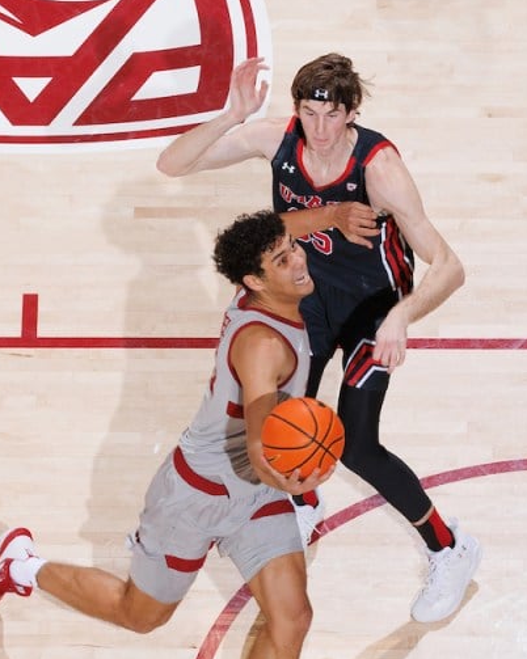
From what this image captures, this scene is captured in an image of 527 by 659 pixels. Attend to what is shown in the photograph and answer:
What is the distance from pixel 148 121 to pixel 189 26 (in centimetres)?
69

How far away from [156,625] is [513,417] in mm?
2101

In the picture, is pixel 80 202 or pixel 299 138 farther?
pixel 80 202

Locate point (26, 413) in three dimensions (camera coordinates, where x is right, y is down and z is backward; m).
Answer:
(-1.03, 0.37, -14.14)

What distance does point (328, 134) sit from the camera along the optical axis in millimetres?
12182

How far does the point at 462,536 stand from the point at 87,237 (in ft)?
9.03

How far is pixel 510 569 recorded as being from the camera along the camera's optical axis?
13.4m

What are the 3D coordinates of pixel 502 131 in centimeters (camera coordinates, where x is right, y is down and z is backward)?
(114, -95, -1549)

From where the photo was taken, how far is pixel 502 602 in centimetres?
1325

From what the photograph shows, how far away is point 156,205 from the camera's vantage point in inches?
598

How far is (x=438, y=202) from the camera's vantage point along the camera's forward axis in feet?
49.6

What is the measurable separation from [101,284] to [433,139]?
1.82 m

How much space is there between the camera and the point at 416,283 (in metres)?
14.5

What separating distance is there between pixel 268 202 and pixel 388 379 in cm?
271

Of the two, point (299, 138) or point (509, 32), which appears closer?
point (299, 138)

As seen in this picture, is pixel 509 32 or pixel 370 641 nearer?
pixel 370 641

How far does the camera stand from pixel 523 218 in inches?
592

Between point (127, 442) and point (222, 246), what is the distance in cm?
272

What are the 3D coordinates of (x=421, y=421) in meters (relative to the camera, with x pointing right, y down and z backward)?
(0.68, 0.40, -14.05)

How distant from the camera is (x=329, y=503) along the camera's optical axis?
542 inches

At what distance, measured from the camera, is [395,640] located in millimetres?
13120
